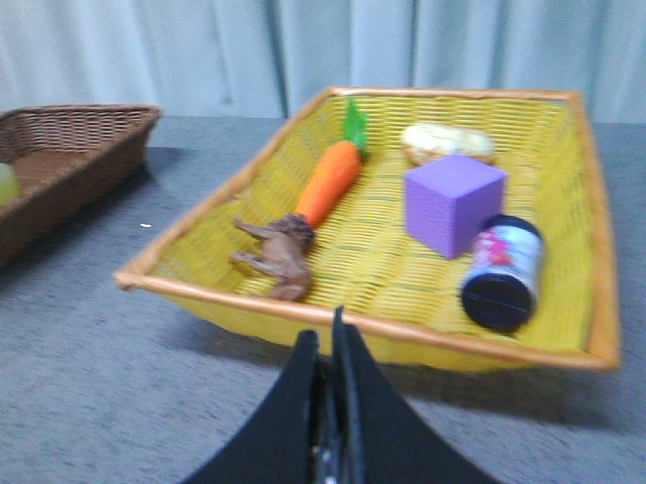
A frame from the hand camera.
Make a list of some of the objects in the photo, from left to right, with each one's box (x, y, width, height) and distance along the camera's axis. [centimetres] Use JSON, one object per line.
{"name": "brown wicker basket", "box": [0, 105, 162, 159], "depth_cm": 66.2}
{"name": "yellow tray", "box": [115, 88, 504, 283], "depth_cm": 37.6}
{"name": "brown toy animal", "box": [230, 214, 85, 86], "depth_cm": 39.3}
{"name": "orange toy carrot", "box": [295, 99, 71, 129], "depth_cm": 51.0}
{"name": "beige toy bread", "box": [401, 122, 94, 43], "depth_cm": 50.9}
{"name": "purple cube", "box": [405, 154, 102, 104], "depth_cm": 38.6}
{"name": "blue and black can", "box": [460, 215, 84, 117], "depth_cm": 32.0}

